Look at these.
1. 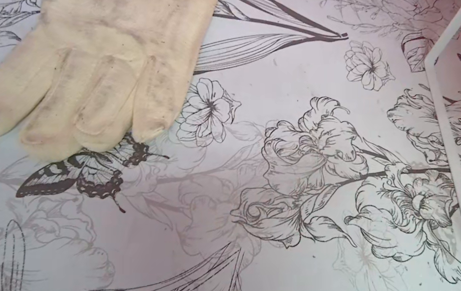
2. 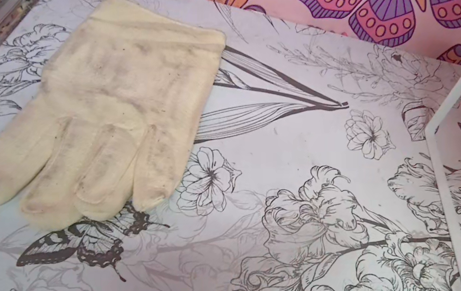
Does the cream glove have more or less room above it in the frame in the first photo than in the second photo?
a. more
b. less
b. less
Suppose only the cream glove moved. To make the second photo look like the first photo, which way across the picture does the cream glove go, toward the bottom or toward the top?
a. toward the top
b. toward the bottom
a. toward the top
